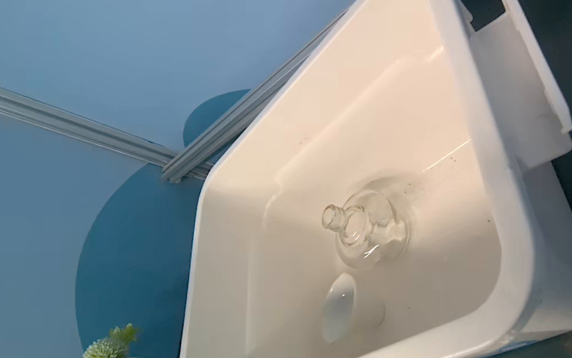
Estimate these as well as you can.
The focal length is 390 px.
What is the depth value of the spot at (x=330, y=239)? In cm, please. Roughly 49.7 cm.
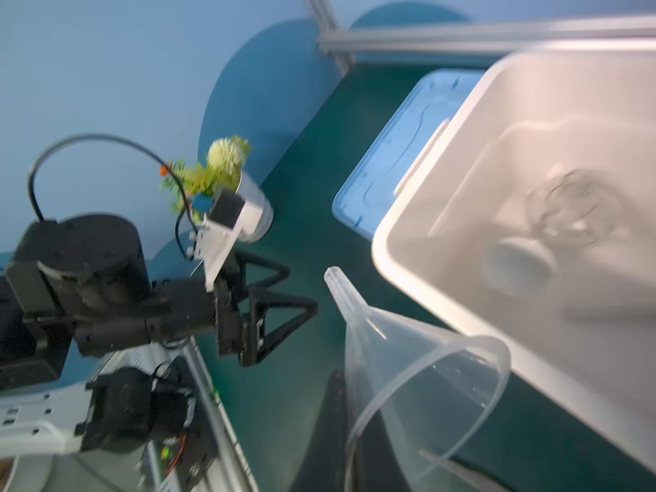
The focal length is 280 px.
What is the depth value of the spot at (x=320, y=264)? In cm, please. Roughly 47.9 cm.
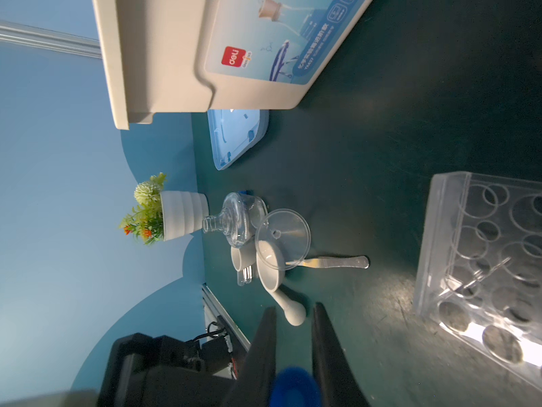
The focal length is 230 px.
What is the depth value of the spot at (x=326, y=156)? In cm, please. Roughly 22.5 cm.
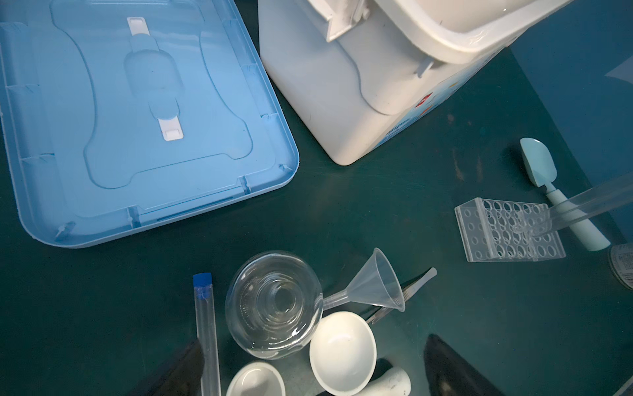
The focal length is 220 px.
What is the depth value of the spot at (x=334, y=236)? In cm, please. Roughly 25.4 cm.
